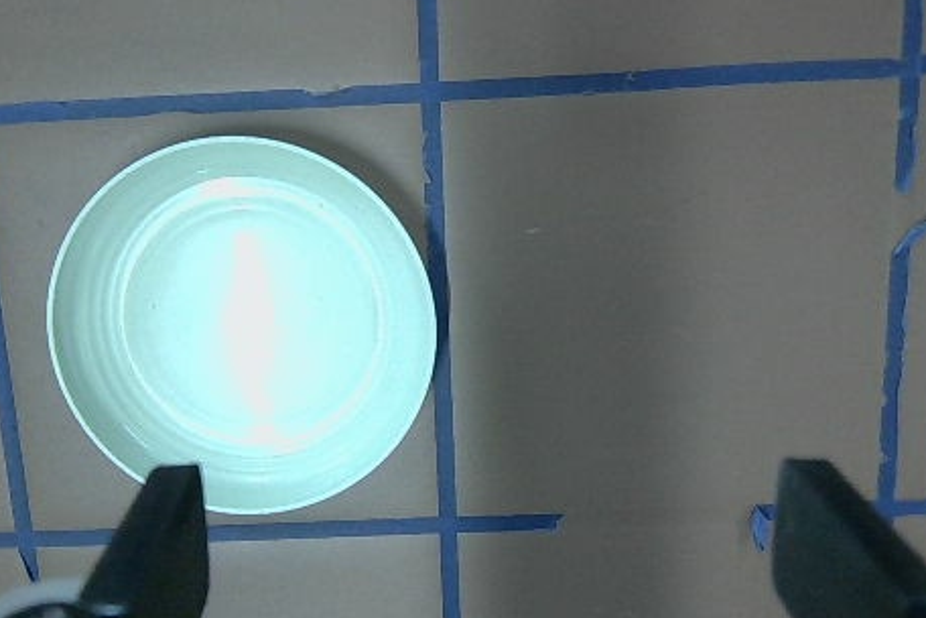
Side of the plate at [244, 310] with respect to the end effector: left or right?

Left.

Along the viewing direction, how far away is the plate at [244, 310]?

50.1 cm.

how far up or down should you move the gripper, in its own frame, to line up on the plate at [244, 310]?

Down 6.0 cm.

